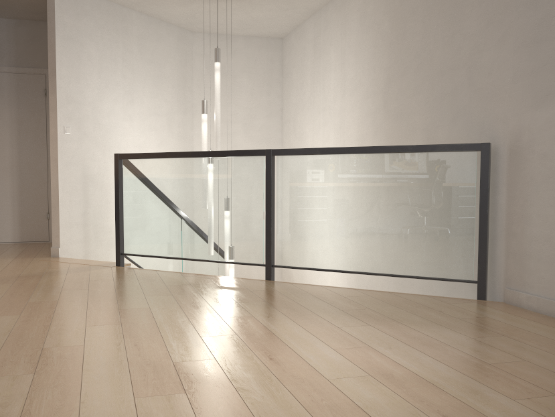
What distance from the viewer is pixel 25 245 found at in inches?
277

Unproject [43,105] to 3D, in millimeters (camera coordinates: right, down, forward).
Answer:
(-2866, -1259, 7264)

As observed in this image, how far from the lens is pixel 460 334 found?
9.64 ft

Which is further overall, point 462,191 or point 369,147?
point 369,147

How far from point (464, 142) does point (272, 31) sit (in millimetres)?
4237

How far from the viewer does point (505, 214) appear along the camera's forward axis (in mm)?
3744

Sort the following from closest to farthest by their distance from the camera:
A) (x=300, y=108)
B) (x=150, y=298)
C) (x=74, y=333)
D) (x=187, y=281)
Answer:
(x=74, y=333)
(x=150, y=298)
(x=187, y=281)
(x=300, y=108)

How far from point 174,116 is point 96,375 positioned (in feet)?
18.1

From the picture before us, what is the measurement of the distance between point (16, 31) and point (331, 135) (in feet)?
13.2

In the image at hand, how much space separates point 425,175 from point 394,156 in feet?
0.81

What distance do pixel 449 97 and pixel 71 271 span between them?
3.32 metres

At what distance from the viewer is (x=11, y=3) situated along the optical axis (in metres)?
6.49

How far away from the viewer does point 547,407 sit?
6.51ft

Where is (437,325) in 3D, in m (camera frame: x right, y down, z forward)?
(0.84, 0.62, 3.13)

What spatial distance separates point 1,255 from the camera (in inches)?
236

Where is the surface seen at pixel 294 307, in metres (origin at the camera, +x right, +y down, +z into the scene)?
(0.10, 0.60, 3.56)

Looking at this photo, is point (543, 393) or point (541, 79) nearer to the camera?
point (543, 393)

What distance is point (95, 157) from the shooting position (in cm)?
628

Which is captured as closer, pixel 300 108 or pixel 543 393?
pixel 543 393

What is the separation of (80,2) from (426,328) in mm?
4915

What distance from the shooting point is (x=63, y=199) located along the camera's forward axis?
5907mm

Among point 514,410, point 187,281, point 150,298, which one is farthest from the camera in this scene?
point 187,281

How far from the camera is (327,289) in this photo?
4154mm
